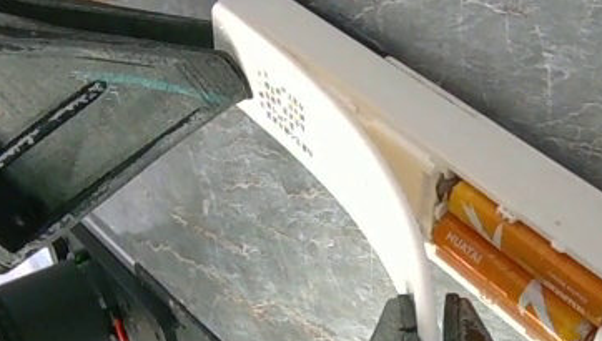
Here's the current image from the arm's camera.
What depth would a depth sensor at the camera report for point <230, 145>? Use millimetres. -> 290
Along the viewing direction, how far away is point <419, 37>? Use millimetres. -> 178
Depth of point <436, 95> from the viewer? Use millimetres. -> 170
